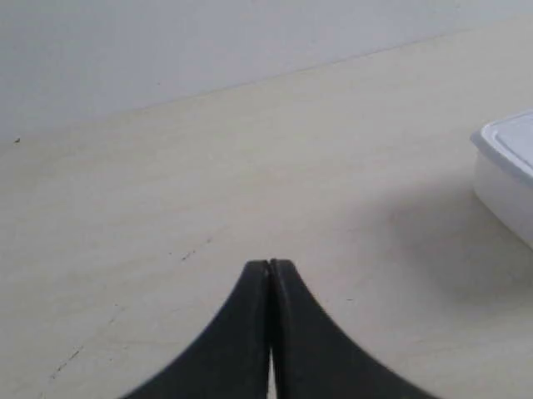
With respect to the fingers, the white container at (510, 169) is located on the right.
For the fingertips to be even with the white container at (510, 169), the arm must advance 19 cm.
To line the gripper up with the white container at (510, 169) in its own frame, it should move 18 cm to the right and 3 cm down.
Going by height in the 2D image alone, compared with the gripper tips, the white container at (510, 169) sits higher.
